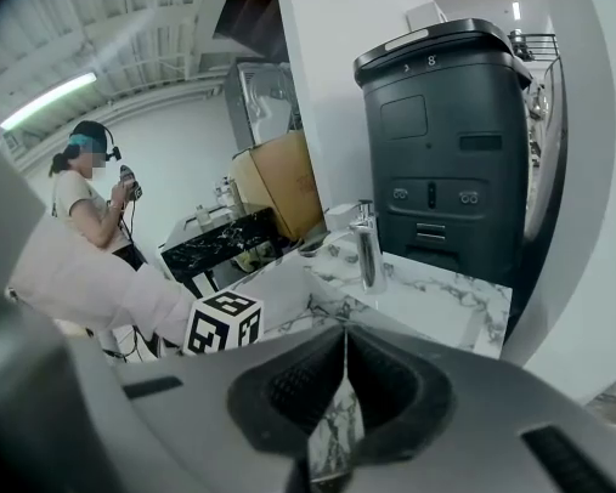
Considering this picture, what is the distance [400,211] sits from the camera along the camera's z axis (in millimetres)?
601

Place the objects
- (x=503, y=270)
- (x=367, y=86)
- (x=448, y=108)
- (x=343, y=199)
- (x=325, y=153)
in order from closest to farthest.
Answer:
(x=448, y=108), (x=503, y=270), (x=367, y=86), (x=325, y=153), (x=343, y=199)

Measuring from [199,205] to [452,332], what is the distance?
1.057m

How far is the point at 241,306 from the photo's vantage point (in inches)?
8.81

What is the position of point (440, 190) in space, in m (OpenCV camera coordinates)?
(0.397, -0.172, 0.448)

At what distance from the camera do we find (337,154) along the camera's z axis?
0.738 metres

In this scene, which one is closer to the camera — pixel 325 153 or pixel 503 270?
pixel 503 270

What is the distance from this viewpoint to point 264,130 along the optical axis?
4.399 feet

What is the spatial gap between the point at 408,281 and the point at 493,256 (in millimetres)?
402

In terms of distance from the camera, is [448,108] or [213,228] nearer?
[448,108]

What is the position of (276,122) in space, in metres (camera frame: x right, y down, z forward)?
(-0.298, -1.026, 1.357)

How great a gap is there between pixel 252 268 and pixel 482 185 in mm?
1416

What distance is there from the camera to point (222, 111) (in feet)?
8.698

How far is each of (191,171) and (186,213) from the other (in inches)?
26.47

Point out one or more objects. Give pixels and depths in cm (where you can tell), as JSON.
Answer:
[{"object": "shiny tap", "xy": [366, 245], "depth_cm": 28.3}, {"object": "big dark machine", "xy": [455, 146], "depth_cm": 35.6}, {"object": "standing person", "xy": [90, 199]}]

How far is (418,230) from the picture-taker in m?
0.568

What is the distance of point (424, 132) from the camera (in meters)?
0.405

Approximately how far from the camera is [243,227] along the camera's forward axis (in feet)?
2.669
